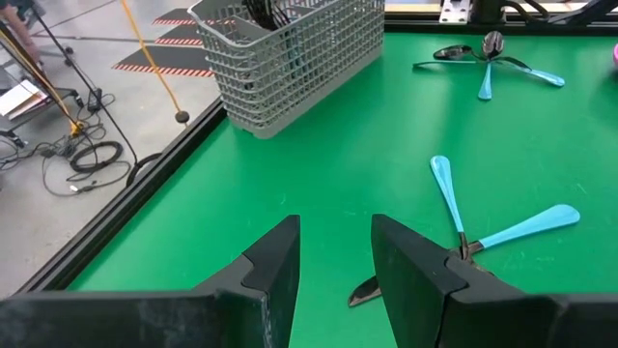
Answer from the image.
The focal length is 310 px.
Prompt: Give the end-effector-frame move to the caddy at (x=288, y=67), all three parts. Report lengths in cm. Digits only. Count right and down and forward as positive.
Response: -4, -5, 34

